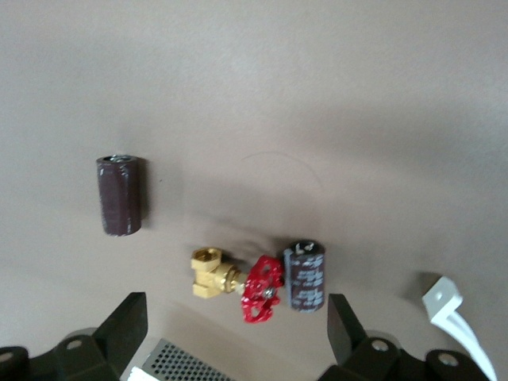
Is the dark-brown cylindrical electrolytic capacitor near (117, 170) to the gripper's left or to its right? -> left
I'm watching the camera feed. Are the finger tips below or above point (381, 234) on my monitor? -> below
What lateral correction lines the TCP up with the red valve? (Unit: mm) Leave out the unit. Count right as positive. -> 15
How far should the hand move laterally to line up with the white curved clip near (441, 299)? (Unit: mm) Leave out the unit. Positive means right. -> 138
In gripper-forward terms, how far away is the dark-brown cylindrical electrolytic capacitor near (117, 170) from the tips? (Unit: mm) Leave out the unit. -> 78
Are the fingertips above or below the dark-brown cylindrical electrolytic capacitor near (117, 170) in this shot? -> below
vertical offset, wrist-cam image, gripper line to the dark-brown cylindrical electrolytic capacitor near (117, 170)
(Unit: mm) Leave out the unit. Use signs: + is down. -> -74
